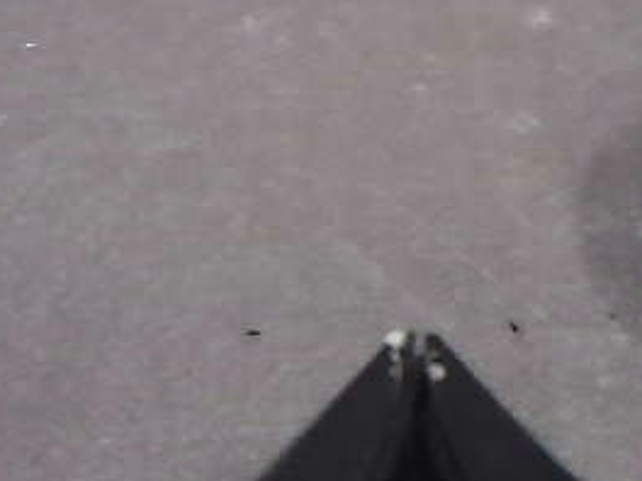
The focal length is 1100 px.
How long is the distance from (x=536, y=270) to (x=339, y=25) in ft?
0.574

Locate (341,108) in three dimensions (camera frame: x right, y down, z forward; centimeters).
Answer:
(0.7, -4.9, 40.5)

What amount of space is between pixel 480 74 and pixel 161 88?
122mm

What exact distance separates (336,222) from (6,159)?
0.391 ft

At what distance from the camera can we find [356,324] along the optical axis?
1.027 feet

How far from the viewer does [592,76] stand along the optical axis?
42.0 centimetres

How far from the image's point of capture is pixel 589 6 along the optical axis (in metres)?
0.468

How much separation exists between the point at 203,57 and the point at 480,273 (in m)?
0.169

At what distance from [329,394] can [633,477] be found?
3.12 inches

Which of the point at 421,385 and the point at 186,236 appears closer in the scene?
the point at 421,385

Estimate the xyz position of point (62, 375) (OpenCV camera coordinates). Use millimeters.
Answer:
(-68, 35, 303)

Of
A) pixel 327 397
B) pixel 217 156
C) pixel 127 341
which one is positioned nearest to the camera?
pixel 327 397

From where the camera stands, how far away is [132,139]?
39.3 centimetres

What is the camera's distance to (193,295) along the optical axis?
326 mm

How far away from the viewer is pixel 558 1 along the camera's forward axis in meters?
0.471

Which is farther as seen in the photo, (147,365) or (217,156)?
(217,156)

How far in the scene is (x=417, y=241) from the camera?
1.120 feet

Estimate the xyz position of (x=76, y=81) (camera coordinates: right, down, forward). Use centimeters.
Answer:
(-9.3, -6.1, 42.8)

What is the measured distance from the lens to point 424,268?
33.1 centimetres

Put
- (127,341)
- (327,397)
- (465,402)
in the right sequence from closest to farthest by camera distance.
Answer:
(465,402) → (327,397) → (127,341)

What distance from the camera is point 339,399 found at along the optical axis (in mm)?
114

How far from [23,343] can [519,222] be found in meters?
0.151

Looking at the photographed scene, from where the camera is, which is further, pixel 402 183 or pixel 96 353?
pixel 402 183
